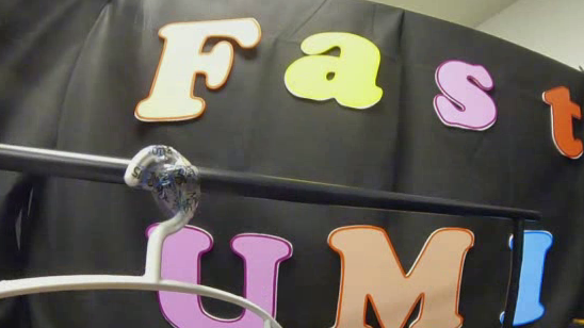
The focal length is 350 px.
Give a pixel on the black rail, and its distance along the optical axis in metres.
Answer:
[319,192], 0.243 metres

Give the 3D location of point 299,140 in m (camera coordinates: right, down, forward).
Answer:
(0.015, -0.057, 0.712)

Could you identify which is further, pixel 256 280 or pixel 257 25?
pixel 257 25

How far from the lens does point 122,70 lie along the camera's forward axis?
751mm

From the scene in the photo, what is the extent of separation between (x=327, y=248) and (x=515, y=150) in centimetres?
55.5

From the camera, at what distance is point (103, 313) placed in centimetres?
58.9

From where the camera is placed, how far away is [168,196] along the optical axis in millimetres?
199

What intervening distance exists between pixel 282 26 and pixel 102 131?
0.51m

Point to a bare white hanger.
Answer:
[110,281]

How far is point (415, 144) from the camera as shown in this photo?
2.367 feet

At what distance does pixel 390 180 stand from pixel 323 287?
0.943ft

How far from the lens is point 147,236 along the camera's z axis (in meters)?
0.65

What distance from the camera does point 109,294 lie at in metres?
0.60

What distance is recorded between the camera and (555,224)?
0.68 m

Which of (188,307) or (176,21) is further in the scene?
(176,21)

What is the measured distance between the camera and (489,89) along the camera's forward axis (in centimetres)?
76.9

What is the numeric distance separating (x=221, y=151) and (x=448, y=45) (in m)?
0.65

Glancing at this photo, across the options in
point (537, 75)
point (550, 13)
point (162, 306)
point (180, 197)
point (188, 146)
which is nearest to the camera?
point (180, 197)

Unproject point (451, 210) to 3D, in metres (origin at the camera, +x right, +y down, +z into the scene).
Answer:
(0.157, 0.051, 0.308)
